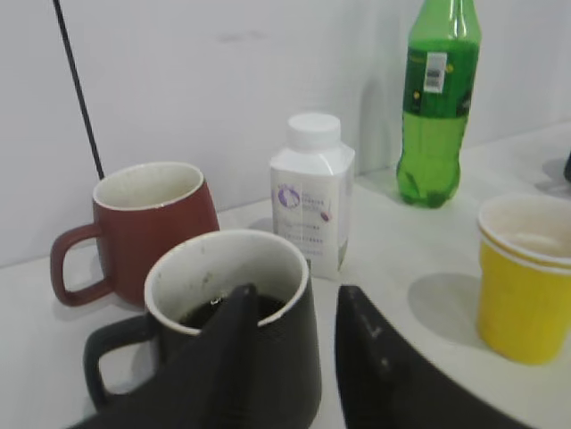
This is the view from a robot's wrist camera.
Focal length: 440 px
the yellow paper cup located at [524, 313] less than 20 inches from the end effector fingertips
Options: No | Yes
Yes

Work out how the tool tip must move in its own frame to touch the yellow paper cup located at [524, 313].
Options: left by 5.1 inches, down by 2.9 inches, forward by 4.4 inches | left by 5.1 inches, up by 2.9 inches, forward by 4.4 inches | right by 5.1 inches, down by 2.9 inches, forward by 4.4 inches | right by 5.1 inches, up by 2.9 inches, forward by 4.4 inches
right by 5.1 inches, down by 2.9 inches, forward by 4.4 inches

